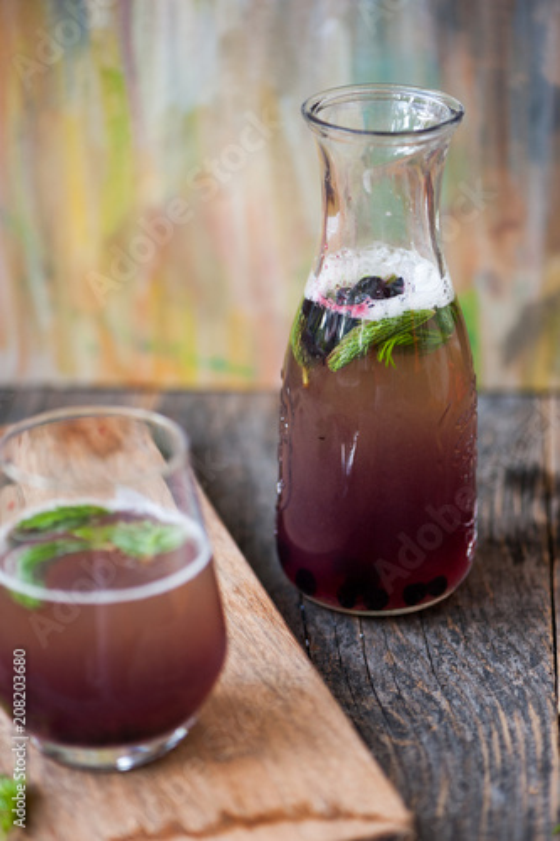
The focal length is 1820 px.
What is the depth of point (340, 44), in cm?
96.1
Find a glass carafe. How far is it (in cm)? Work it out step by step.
Location: (377, 367)
Edges: (377, 609), (382, 89)
Apparent span = sqrt((382 - 377)**2 + (609 - 89)**2) = 520 px
Physical span ~ 21.1 cm
Distance from the camera = focal length * physical span / apparent span = 1820 * 21.1 / 520 = 73.8 cm
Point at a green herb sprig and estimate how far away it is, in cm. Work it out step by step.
Location: (379, 338)
Edges: (327, 360), (434, 313)
Apparent span = sqrt((434 - 327)**2 + (360 - 313)**2) = 117 px
Physical span ~ 4.7 cm
Distance from the camera = focal length * physical span / apparent span = 1820 * 4.7 / 117 = 73.1 cm
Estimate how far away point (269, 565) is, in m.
0.82
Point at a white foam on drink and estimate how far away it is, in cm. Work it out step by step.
Location: (380, 266)
Edges: (308, 278), (451, 285)
Apparent span = sqrt((451 - 308)**2 + (285 - 278)**2) = 143 px
Physical span ~ 5.8 cm
Distance from the camera = focal length * physical span / apparent span = 1820 * 5.8 / 143 = 73.8 cm
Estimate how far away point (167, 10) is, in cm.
95.9
